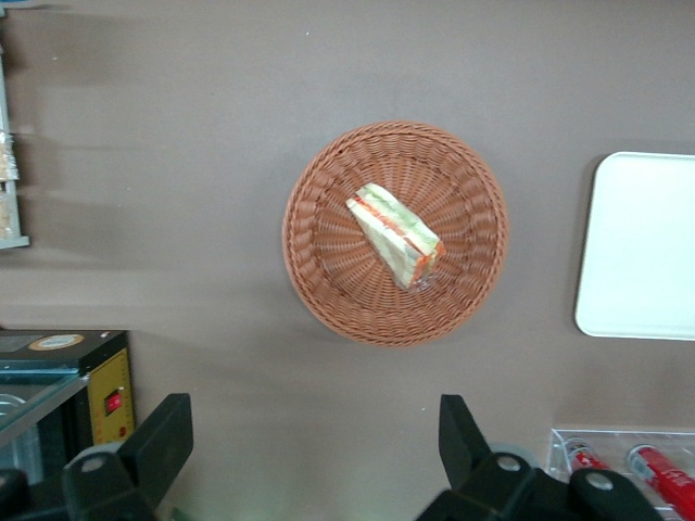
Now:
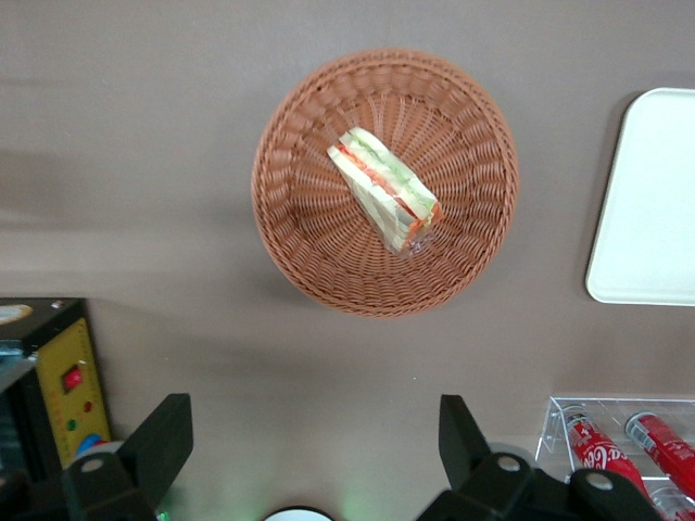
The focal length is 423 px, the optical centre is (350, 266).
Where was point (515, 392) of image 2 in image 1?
[518, 423]
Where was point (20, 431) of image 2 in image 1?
[67, 446]
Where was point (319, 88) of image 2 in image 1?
[341, 151]
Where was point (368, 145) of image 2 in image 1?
[381, 197]
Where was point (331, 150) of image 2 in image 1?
[349, 201]
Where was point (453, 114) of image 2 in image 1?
[451, 172]
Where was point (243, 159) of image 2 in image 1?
[274, 209]
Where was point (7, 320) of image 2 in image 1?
[64, 345]
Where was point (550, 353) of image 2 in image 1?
[548, 385]
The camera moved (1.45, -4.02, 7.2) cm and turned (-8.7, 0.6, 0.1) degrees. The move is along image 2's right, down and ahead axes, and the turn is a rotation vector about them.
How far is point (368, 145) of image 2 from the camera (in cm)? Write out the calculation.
Same point in image 1: (381, 197)
Lens distortion: small
Without the rotation = (381, 197) rotated by (8.7, -0.6, -0.1) degrees = (377, 129)
Shift in y = 129 − 145 = -16 px
Pixels from centre = 129 − 266 = -137 px
Depth = (focal length × move down − pixels from centre × move ahead) ÷ shift = (423 × (-4.02) − (-137) × 7.2) ÷ (-16) = (-1700.46 − (-986.4)) ÷ (-16) = -714.06 ÷ (-16) = 44.6 cm
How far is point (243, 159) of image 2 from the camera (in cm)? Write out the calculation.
Same point in image 1: (274, 209)
Lens distortion: small
Without the rotation = (274, 209) rotated by (8.7, -0.6, -0.1) degrees = (267, 142)
Shift in x = 267 − 243 = 24 px
Pixels from centre = 267 − 350 = -83 px
Depth = (focal length × move right − pixels from centre × move ahead) ÷ shift = (423 × 1.45 − (-83) × 7.2) ÷ 24 = (613.35 − (-597.6)) ÷ 24 = 1210.95 ÷ 24 = 50.5 cm
